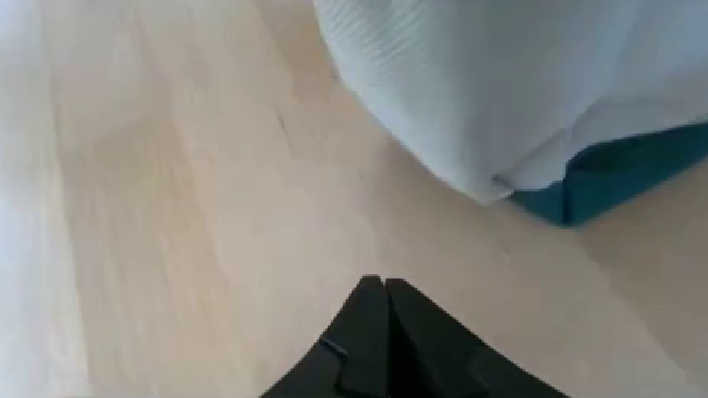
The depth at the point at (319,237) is 14.7 cm.
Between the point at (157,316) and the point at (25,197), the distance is 7.9 cm.
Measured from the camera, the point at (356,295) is 9.4 cm away.
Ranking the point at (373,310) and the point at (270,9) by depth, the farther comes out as the point at (270,9).
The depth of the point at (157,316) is 14.4 cm.
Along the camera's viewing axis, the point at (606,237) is 13.2 cm out.
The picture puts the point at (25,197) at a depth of 17.8 cm.
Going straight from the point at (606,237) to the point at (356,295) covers 7.6 cm.
